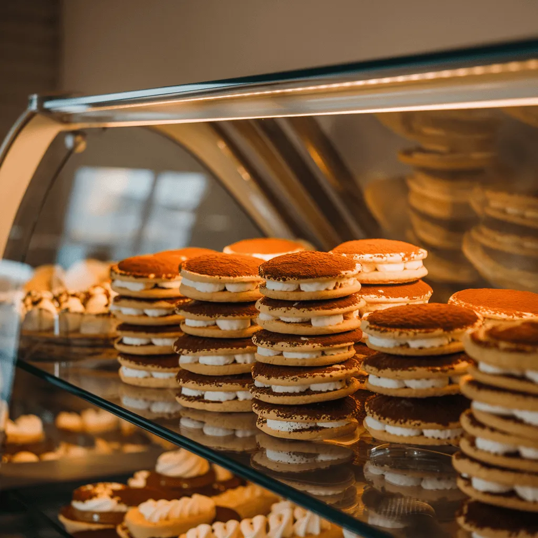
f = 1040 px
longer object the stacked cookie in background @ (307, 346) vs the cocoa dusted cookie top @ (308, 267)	the stacked cookie in background
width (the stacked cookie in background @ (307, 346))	80 mm
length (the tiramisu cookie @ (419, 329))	86 mm
